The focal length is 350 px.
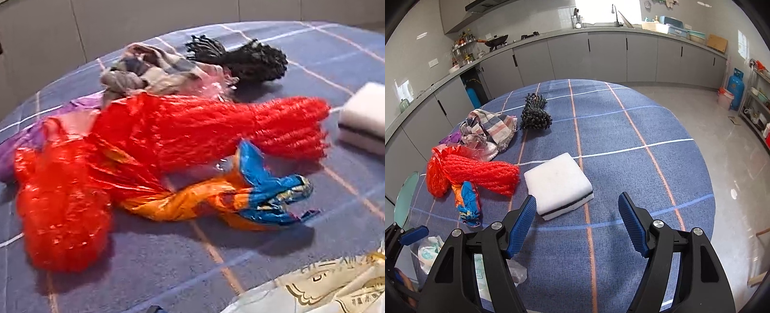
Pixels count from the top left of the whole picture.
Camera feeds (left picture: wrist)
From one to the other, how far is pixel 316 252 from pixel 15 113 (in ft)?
1.235

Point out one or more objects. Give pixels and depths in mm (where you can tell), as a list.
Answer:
- red net bag [186,134]
- orange-blue wrapper [242,200]: 165 mm

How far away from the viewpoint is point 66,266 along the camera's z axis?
16.8 cm

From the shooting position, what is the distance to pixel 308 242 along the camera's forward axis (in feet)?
0.543

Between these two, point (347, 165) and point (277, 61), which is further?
point (277, 61)

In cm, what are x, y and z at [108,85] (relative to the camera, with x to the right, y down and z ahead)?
(-6.2, -5.2, 24.2)

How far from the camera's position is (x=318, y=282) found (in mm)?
108

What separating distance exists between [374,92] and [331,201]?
102mm

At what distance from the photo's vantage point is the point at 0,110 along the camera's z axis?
5.129 ft

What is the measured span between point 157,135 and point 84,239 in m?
0.066

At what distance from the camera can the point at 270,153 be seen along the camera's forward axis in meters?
0.201

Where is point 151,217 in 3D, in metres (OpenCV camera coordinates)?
(-0.023, 0.033, 0.192)

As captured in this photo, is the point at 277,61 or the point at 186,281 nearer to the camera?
the point at 186,281

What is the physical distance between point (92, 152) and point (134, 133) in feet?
0.086

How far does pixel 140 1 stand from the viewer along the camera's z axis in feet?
5.267

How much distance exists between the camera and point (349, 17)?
2103 mm

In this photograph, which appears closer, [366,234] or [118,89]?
[366,234]

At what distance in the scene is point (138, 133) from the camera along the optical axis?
0.197 m
